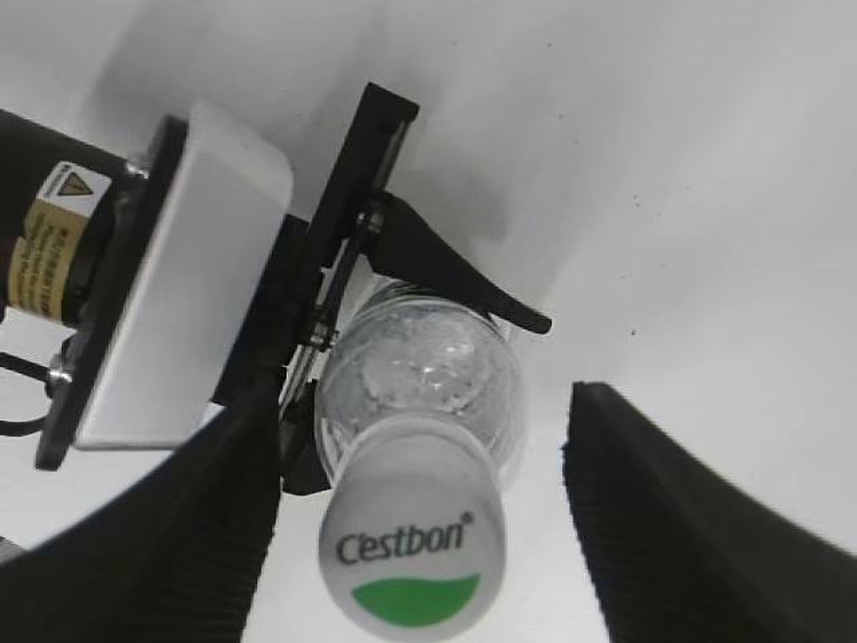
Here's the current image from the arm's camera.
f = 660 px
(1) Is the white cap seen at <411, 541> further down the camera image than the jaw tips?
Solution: Yes.
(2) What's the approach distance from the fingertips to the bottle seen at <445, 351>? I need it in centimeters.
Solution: 5.4 cm along the approach axis.
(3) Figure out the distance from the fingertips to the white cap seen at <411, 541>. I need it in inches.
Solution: It measures 0.8 in.
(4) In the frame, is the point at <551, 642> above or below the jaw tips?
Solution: The point at <551, 642> appears below the jaw tips in the frame.
